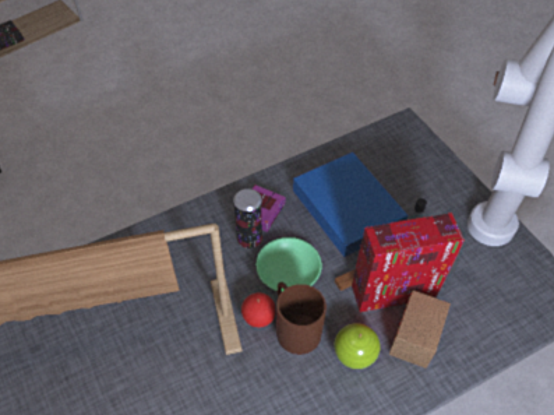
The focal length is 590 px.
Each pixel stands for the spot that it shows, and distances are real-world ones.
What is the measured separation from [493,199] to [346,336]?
413 mm

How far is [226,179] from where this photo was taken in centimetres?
214.4

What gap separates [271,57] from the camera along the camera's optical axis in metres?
2.556

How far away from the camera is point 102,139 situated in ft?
7.426

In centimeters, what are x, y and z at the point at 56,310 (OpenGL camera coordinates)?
(-37.7, -17.6, -98.3)

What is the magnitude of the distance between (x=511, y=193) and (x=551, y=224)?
1033 millimetres

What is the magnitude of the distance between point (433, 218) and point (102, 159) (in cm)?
150.1

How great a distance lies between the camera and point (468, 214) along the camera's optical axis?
50.34 inches

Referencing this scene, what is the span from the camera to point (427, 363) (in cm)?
104.2

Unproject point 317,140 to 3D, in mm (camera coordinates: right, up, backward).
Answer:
(150, 246, -2266)

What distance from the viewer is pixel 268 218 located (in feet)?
4.047

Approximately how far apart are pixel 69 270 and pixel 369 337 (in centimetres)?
51.3

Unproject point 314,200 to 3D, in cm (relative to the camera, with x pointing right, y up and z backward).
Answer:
(7.8, 1.3, -124.4)

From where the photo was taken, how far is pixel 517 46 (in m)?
2.606

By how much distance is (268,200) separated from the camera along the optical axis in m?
1.264

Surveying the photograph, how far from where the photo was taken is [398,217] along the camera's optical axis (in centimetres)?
121.9
